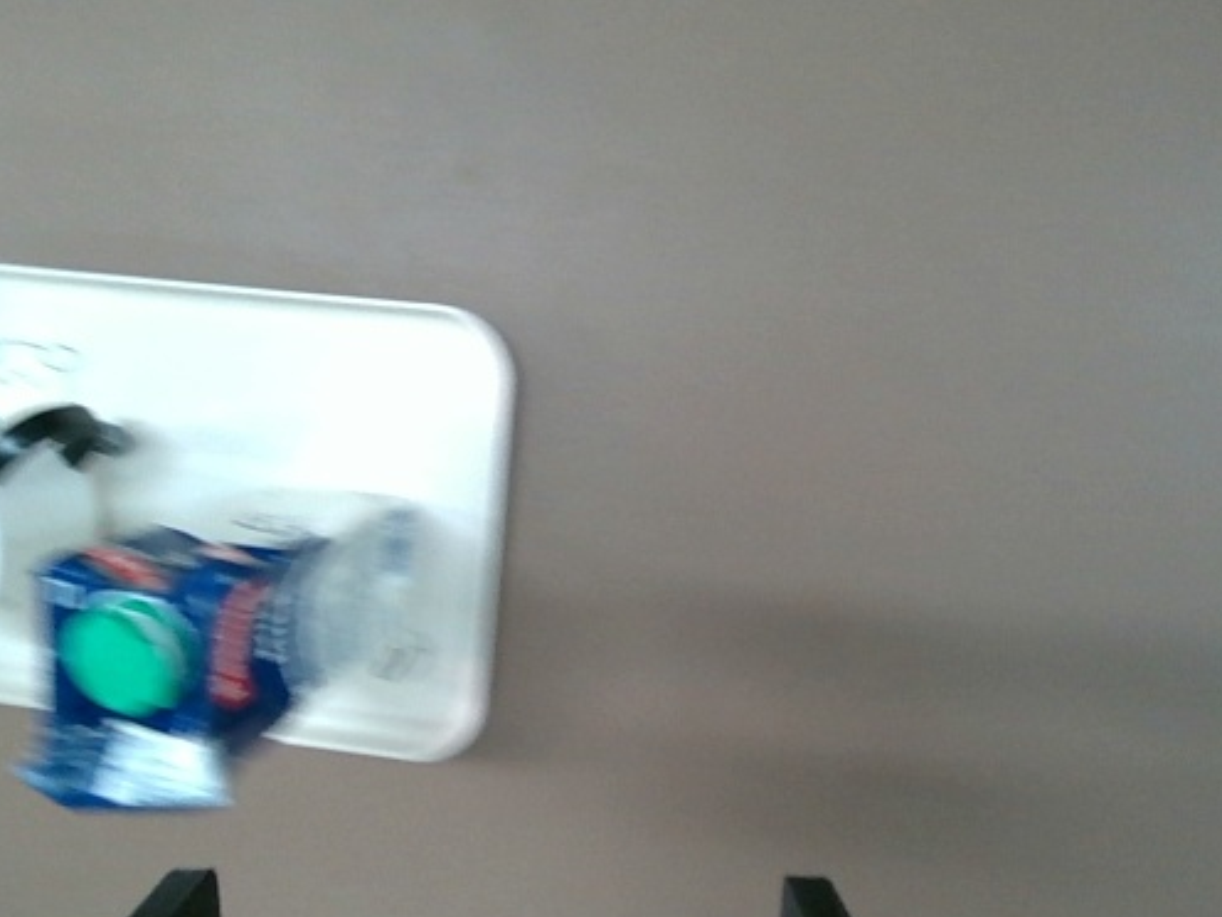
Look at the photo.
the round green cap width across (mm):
35
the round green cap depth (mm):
272
